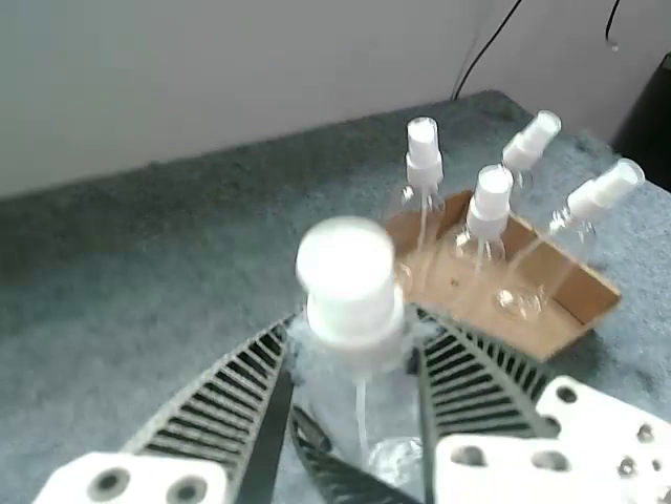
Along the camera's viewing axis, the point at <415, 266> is 36.7 cm out.
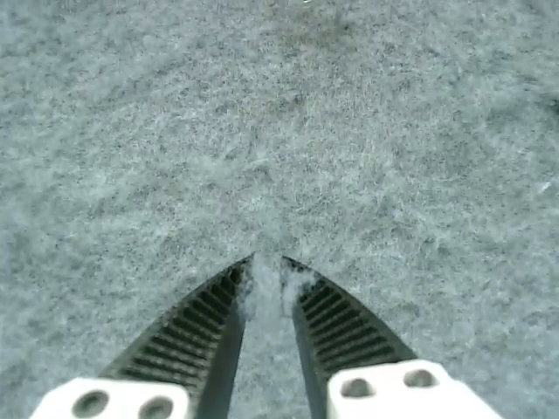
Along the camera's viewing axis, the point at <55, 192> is 16.7 cm out.
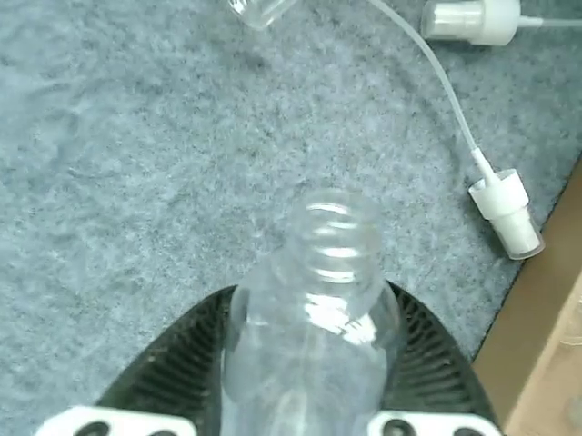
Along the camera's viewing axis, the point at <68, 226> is 19.6 cm out.
